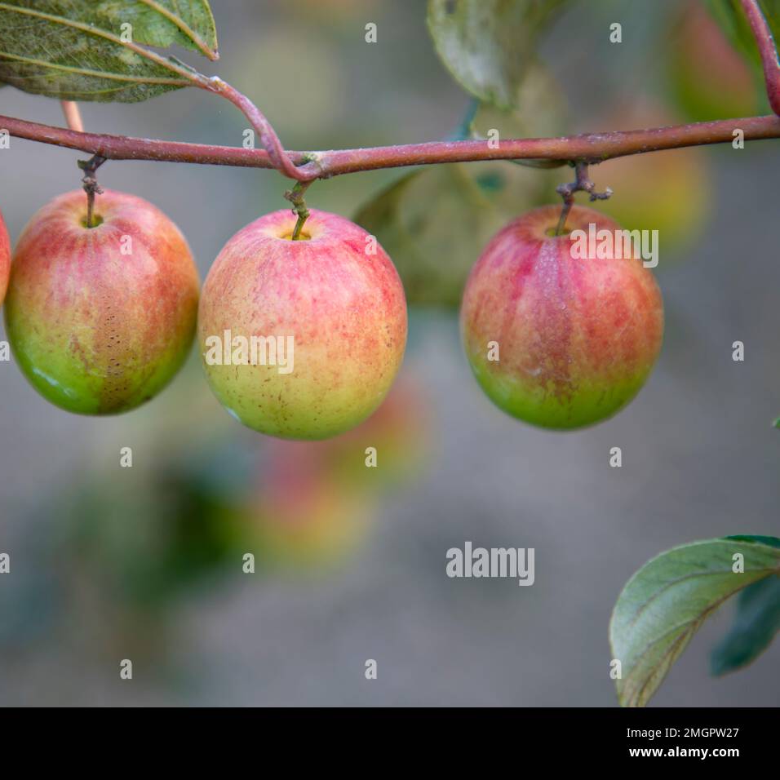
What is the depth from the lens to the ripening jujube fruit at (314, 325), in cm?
71.4
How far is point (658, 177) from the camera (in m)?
0.843
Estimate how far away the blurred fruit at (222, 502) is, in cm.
91.1
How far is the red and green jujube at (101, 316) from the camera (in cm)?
72.8
